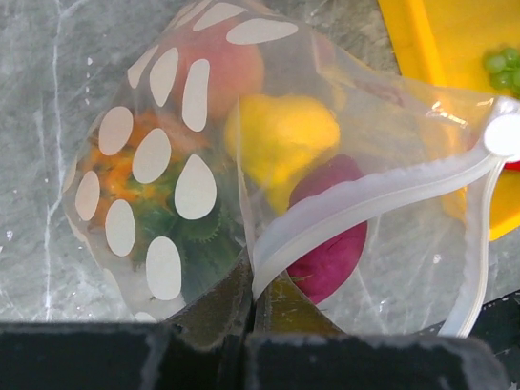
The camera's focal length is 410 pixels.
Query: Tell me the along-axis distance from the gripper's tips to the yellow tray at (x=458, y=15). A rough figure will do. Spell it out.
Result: thirty-one centimetres
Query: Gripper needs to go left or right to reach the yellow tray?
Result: right
